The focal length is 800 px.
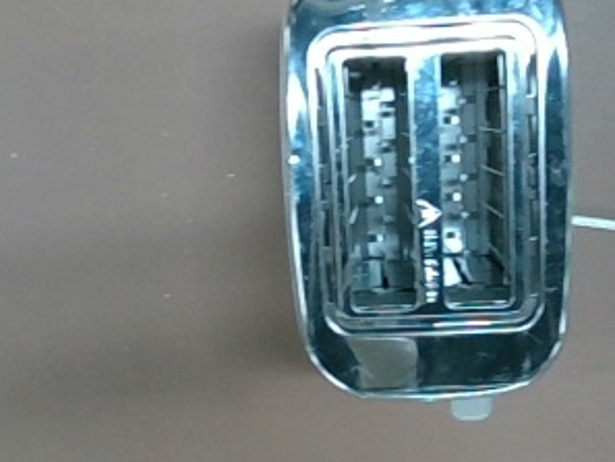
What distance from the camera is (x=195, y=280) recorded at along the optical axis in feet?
2.093

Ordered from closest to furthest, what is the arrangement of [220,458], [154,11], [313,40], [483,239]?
[313,40] < [483,239] < [154,11] < [220,458]

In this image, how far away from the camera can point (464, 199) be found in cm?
52.2

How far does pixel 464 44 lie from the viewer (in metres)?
0.422

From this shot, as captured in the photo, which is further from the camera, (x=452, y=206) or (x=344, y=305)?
(x=452, y=206)

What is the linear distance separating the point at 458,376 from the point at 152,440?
0.314 meters

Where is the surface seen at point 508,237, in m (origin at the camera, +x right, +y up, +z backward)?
(0.113, -0.004, -0.447)

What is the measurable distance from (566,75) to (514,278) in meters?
0.113

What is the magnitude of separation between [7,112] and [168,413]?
271 mm

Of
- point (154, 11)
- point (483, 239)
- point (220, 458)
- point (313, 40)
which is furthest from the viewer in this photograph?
point (220, 458)

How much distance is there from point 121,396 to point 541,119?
41.1 centimetres

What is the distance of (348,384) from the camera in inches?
17.90

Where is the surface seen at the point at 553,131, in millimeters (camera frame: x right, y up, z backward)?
(132, 53, -426)

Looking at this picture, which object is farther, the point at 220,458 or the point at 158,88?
the point at 220,458

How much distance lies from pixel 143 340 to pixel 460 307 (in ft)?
0.986

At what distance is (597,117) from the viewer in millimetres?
596

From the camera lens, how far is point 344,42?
1.403 feet

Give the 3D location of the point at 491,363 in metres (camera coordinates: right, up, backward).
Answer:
(0.104, -0.075, -0.447)

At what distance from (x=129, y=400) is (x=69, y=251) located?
131 millimetres

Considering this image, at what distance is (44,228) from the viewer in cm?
64.1

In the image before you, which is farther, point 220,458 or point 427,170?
point 220,458

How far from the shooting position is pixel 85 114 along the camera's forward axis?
0.625 metres

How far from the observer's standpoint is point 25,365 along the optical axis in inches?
25.96
